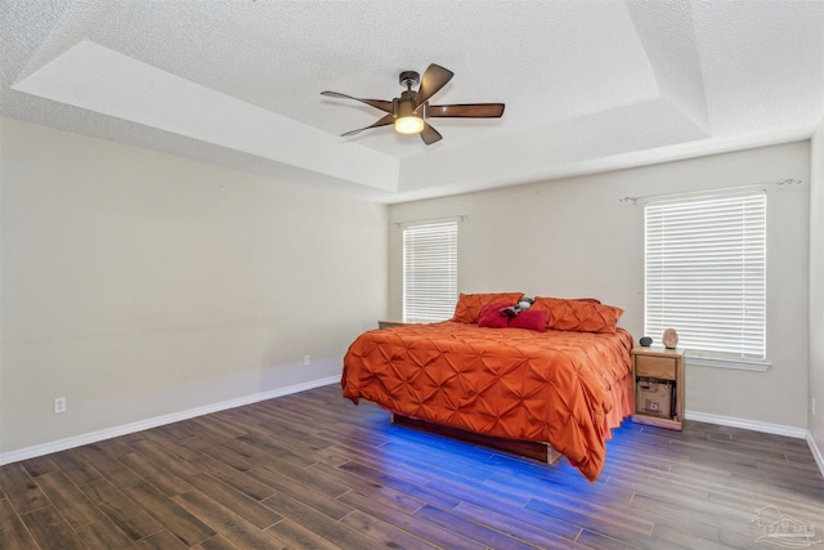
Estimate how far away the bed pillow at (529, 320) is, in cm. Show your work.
Opposite edges: (508, 320), (546, 323)
Real size ≈ 38.2 cm
Size in pixels = √((546 − 508)² + (323 − 320)²) = 38 px
Focal length ≈ 420 px
Distance from the camera = focal length × real size / size in pixels = 420 × 38.2 / 38 = 422.2 cm
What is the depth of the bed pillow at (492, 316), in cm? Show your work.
Opposite edges: (478, 317), (511, 317)
Real size ≈ 34.7 cm
Size in pixels = 511 − 478 = 33 px
Distance from the camera = focal length × real size / size in pixels = 420 × 34.7 / 33 = 441.6 cm
